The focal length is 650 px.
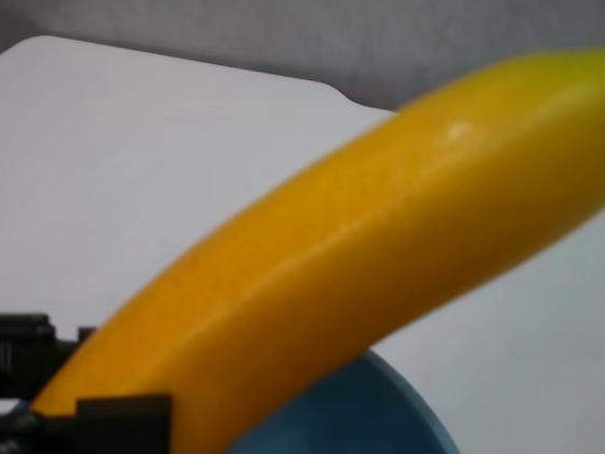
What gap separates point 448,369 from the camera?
1.167 ft

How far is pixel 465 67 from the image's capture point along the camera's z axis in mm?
536

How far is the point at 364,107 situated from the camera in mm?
564

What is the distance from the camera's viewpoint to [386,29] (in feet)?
1.796

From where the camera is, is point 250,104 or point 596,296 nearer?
point 596,296

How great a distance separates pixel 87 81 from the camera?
666 mm

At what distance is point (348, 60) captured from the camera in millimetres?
588

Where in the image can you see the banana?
(366,253)

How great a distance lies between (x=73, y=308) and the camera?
42.7 cm

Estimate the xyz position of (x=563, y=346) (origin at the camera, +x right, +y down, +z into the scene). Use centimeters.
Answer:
(14.3, 6.6, 35.8)

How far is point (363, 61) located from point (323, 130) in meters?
0.083

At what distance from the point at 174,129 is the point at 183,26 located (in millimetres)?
138

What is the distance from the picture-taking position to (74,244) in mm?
476

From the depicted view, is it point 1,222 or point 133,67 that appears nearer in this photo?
point 1,222

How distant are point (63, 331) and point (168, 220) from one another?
112 millimetres

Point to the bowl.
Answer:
(356,424)

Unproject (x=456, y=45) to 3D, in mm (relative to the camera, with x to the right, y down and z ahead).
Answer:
(125, -147, 526)

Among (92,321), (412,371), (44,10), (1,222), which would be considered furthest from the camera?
(44,10)

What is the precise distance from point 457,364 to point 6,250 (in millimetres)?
331
